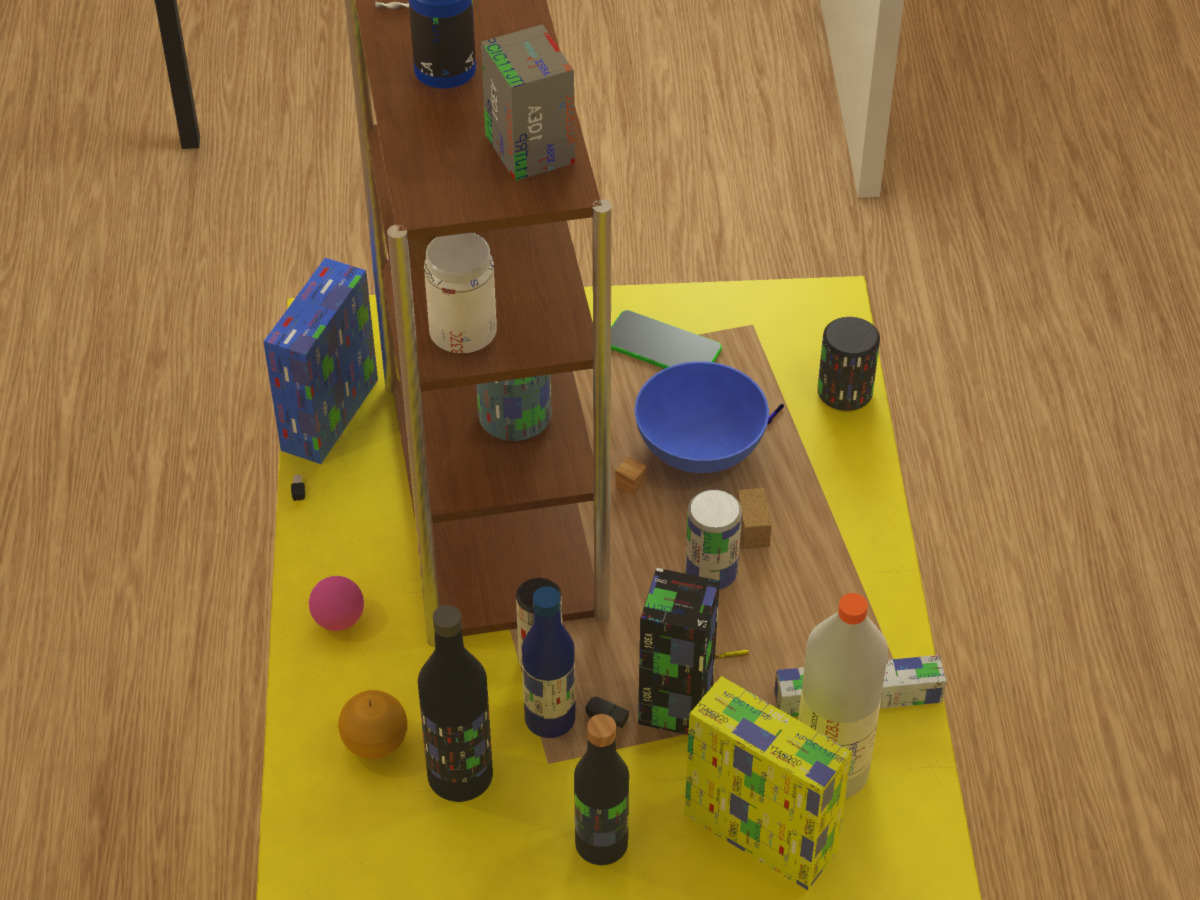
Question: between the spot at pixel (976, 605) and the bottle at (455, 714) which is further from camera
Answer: spot at pixel (976, 605)

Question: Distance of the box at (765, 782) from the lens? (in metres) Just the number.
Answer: 2.43

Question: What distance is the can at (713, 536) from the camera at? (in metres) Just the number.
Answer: 2.72

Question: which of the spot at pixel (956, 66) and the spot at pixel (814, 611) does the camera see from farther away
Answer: spot at pixel (956, 66)

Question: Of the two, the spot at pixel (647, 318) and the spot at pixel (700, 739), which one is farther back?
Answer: spot at pixel (647, 318)

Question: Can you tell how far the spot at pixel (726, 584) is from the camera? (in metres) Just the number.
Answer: 2.80

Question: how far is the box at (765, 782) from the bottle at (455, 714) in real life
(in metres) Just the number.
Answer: 0.34

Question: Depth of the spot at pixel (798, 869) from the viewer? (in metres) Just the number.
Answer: 2.51

